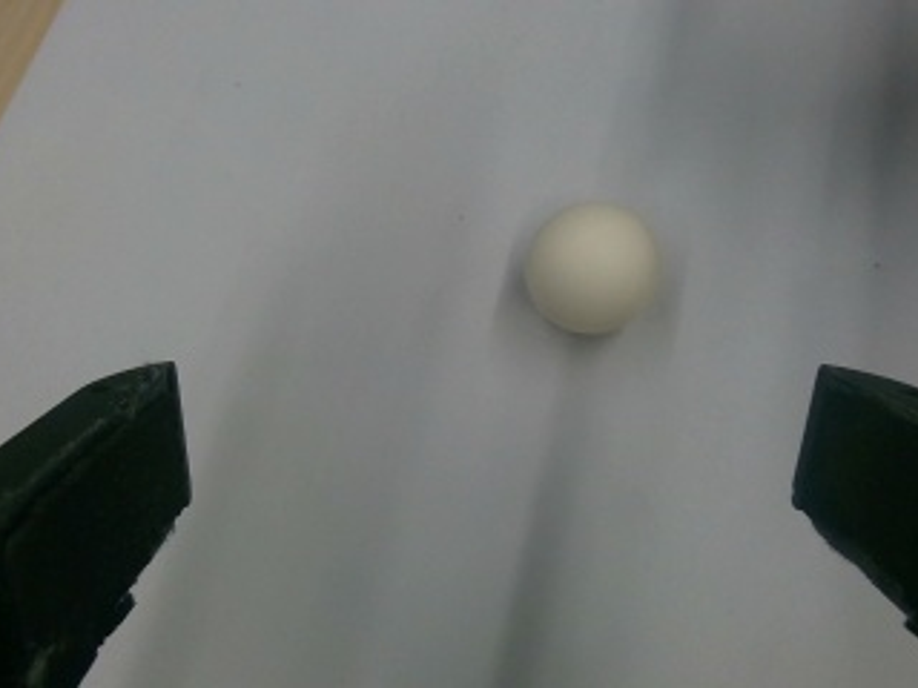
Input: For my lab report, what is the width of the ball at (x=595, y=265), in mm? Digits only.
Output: 39
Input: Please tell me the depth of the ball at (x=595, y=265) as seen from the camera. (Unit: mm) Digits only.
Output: 179
